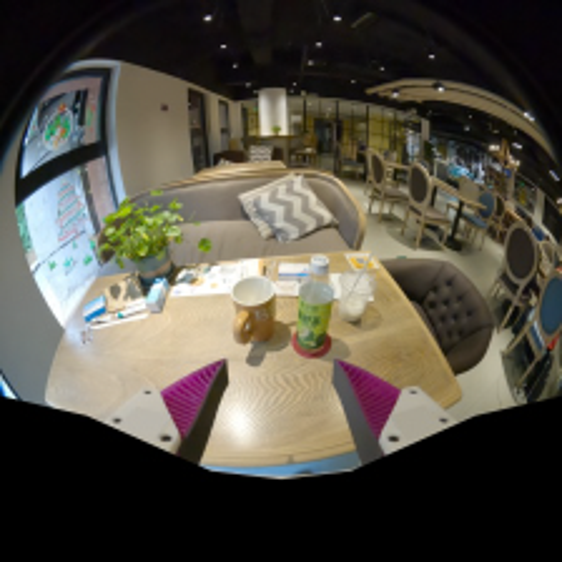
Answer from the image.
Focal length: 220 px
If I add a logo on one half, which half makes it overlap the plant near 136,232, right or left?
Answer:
left
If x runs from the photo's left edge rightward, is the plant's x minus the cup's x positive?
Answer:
no
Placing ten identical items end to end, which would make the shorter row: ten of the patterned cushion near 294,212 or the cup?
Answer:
the cup
